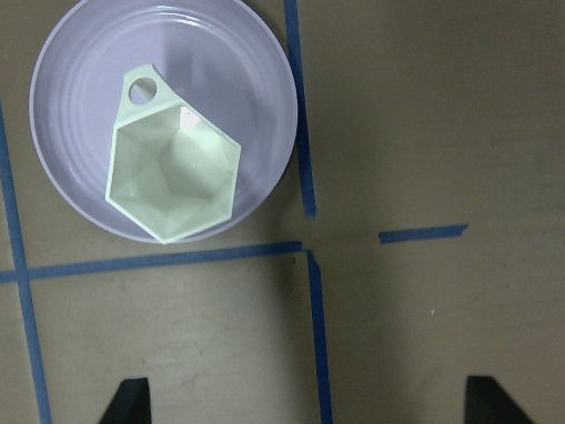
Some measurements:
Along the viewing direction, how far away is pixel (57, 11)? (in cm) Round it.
39 cm
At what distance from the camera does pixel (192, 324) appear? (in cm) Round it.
43 cm
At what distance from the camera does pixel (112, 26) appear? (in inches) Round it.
15 in
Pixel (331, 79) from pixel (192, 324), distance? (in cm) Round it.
23 cm
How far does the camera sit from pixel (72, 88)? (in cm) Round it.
39 cm
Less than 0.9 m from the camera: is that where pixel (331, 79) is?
yep
